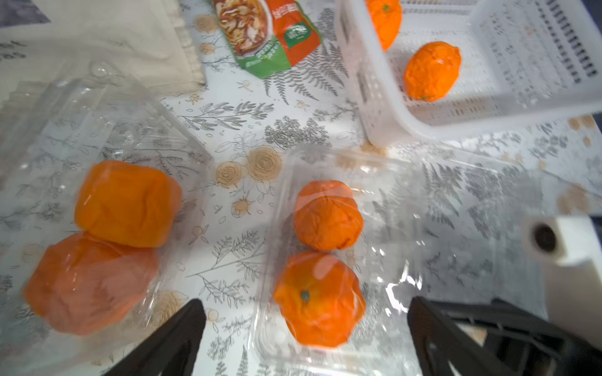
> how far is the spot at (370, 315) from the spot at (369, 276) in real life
38mm.
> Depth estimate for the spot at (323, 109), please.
288mm.
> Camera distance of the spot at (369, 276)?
242mm.
